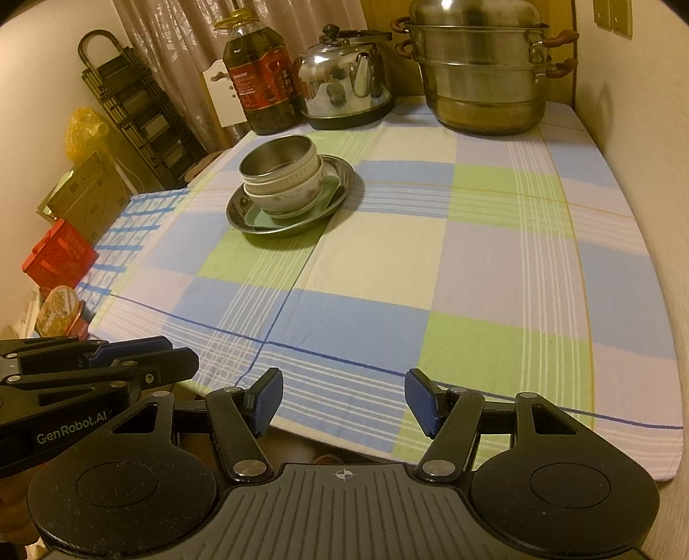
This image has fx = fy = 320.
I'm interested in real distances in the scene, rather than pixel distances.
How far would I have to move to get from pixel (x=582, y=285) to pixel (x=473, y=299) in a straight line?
That's roughly 13.6 centimeters.

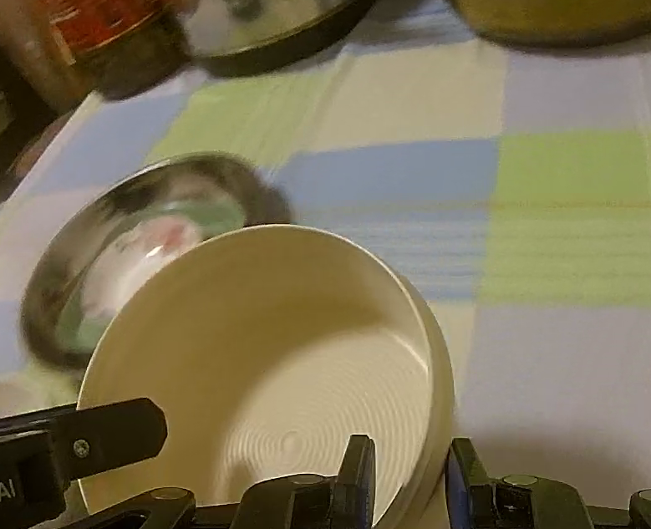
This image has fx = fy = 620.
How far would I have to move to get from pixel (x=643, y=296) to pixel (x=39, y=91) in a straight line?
That's roughly 251.7 centimeters.

